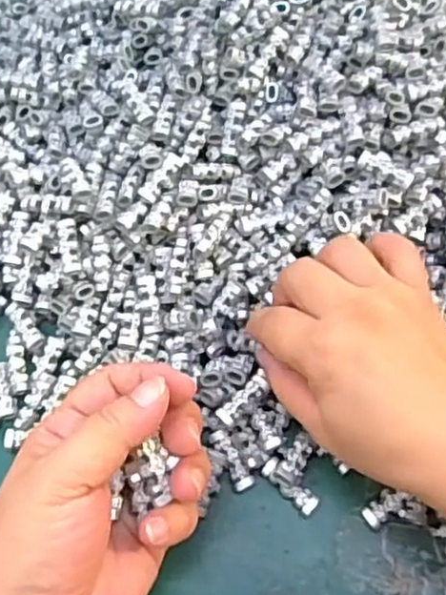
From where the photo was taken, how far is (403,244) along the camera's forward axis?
30.0cm

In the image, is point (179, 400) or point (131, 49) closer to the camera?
point (179, 400)

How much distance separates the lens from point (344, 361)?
265 millimetres

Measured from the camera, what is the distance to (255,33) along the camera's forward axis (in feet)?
1.141

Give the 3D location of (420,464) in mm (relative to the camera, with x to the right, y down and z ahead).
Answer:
(77, 64, 260)

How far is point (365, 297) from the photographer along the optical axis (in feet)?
0.917

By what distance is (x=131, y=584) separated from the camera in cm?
26.1

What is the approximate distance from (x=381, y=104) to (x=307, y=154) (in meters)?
0.050

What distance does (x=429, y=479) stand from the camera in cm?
26.0

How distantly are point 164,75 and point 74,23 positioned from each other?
0.297ft

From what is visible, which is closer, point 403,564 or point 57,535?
point 57,535

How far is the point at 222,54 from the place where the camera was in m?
0.355

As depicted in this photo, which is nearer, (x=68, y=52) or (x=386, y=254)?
(x=386, y=254)

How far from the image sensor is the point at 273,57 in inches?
13.80

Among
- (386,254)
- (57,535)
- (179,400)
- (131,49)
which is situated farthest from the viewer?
(131,49)

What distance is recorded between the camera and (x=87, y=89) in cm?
37.7

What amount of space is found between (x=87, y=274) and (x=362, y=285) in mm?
146

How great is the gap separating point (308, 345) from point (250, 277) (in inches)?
3.23

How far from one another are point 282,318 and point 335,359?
0.037 meters

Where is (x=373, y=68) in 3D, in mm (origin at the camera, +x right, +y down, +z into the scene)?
(83, -127, 347)

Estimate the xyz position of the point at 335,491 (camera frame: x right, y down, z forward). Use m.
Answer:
(0.055, 0.094, 0.325)

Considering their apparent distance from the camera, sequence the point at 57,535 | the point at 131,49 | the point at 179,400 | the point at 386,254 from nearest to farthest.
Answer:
the point at 57,535 → the point at 179,400 → the point at 386,254 → the point at 131,49

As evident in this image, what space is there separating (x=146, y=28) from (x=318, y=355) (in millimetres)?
224
